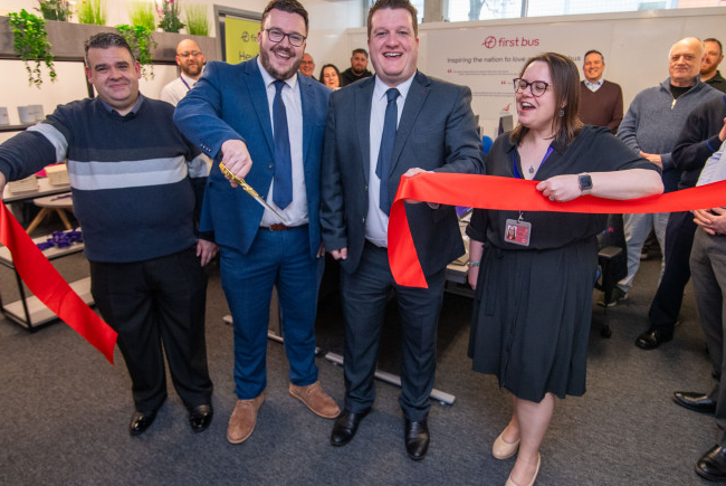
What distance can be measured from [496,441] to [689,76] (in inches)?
121

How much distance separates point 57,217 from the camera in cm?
592

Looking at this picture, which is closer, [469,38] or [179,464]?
[179,464]

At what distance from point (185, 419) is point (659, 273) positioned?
431cm

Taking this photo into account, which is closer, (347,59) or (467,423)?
(467,423)

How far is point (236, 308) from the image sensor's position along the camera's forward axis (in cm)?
220

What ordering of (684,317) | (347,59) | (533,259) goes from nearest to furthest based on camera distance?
1. (533,259)
2. (684,317)
3. (347,59)

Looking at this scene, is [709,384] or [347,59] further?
[347,59]

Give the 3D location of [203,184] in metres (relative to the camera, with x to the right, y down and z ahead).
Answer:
(-0.78, -0.28, 2.25)

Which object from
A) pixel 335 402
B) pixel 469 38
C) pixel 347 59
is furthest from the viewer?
pixel 347 59

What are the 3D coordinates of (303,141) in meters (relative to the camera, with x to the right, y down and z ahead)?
(-0.26, -0.44, 2.01)

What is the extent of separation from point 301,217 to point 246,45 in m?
5.38

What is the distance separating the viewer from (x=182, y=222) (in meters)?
2.14

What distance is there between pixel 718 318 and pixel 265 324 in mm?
2214

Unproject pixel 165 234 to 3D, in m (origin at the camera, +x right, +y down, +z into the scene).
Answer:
(-0.89, -0.04, 2.08)

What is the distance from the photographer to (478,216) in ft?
6.31

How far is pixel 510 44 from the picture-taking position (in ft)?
22.6

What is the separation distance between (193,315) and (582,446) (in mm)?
1971

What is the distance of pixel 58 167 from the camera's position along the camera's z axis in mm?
3617

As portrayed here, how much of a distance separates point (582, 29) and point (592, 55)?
1.45 meters

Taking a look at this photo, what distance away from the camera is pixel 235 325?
2.25 metres

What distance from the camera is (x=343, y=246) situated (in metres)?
2.00

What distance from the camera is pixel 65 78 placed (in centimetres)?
619
